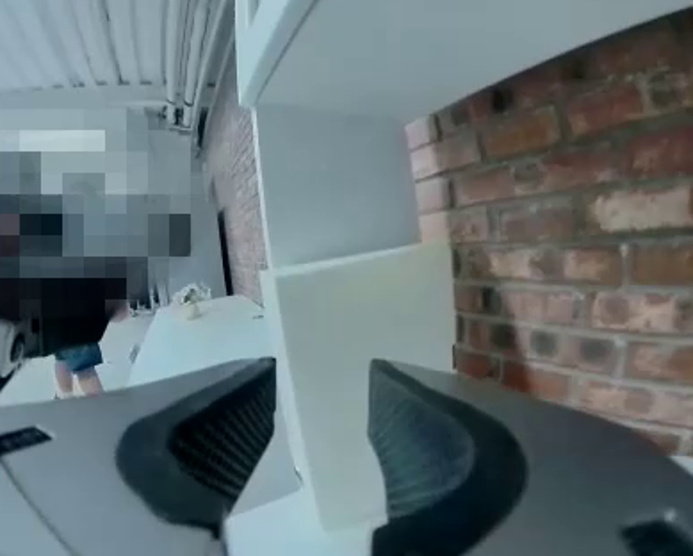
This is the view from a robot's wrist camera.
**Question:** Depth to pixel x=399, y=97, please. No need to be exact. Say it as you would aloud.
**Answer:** One foot

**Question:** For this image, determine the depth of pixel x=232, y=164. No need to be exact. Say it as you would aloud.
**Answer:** Five feet

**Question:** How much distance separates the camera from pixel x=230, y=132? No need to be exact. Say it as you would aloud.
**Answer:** Five feet

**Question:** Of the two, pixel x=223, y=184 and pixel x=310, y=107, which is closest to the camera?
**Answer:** Pixel x=310, y=107

